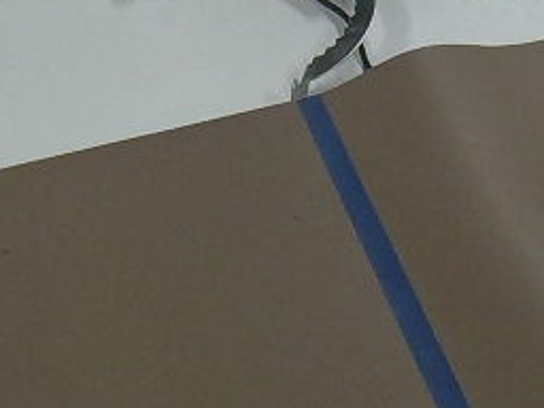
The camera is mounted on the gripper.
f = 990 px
From where this photo was taken, how far away is point (217, 7), in m?
Answer:
0.62
What's the depth of point (7, 381) in this frame, in m?
Answer:
0.34
farther from camera: point (381, 41) than point (498, 64)?
Answer:
yes
Can you measure point (309, 24) to point (7, 381), in m?
Answer:
0.34
Depth estimate for point (419, 404), please. [m]
Answer:
0.32
Tell me how far into the scene point (309, 24) sits, measured from the camera. [m]
Answer:
0.61
depth from camera for point (321, 54)
[m]
Answer:
0.57
What distance is there between point (217, 7) and point (419, 404), in m?
Answer:
0.36
